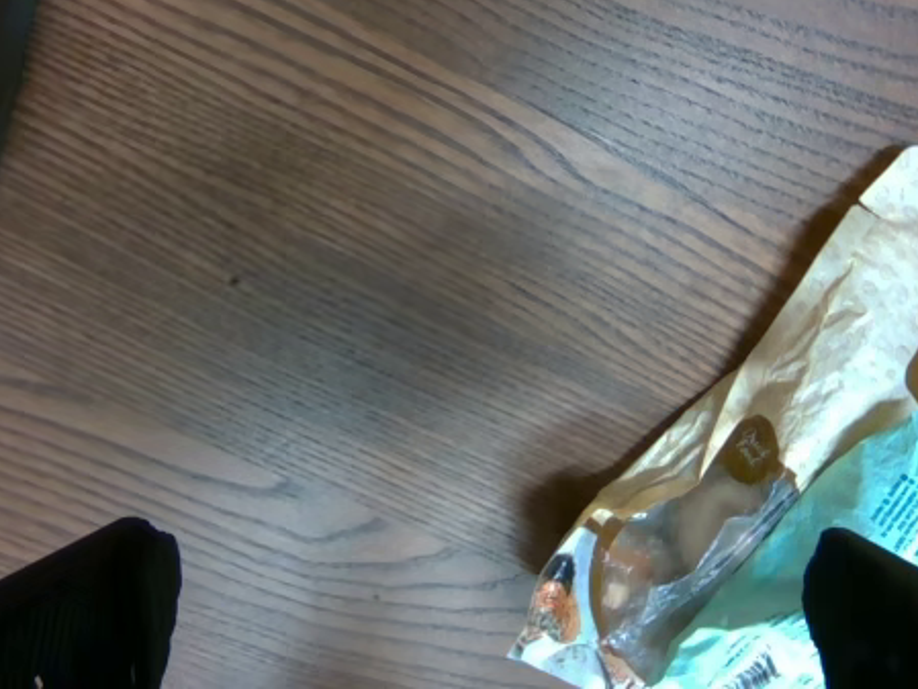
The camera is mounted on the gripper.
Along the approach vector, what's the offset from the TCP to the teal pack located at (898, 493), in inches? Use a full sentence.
Depth-wise, along the approach, the teal pack located at (898, 493) lies in front of the fingers by 3.4 in.
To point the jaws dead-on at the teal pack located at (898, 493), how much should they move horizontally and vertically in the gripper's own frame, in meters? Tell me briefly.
You'd move 0.126 m right and 0.062 m down.
